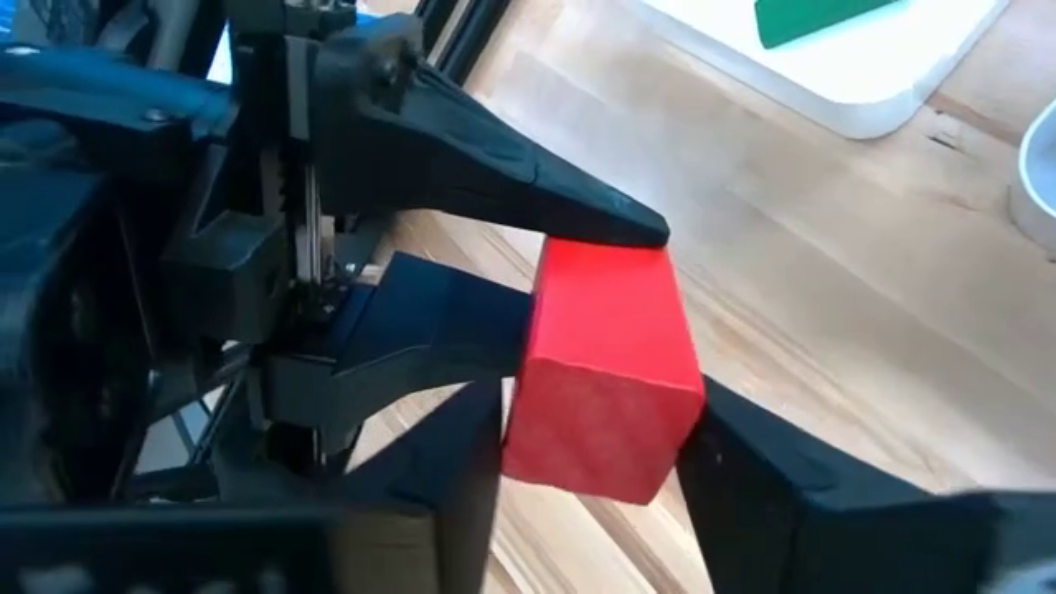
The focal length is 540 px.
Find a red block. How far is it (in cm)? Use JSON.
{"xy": [606, 411], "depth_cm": 8.7}
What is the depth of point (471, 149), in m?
0.11
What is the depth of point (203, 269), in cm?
9.6
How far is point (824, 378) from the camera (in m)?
0.29
